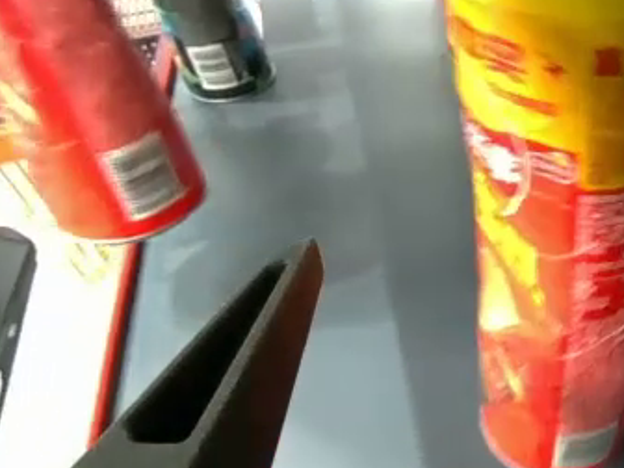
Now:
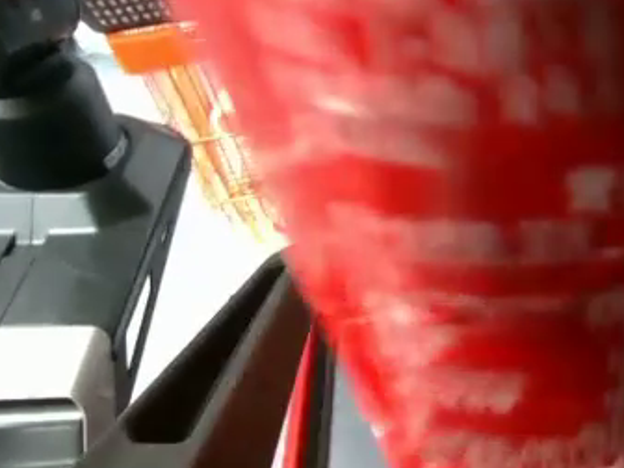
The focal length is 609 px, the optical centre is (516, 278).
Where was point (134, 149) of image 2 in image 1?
out of view
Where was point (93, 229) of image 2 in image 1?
out of view
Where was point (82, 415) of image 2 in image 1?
out of view
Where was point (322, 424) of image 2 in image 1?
out of view
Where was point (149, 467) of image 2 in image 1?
on the gripper
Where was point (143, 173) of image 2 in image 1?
out of view
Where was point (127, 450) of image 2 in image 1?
on the gripper
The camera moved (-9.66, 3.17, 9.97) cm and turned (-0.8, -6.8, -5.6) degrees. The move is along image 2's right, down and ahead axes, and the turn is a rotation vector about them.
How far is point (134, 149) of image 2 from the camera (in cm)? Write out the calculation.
Match in image 1: out of view, so can't triangulate
Depth ≈ 43.4 cm
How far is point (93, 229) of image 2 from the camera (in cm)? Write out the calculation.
Match in image 1: out of view, so can't triangulate
Depth ≈ 38.5 cm
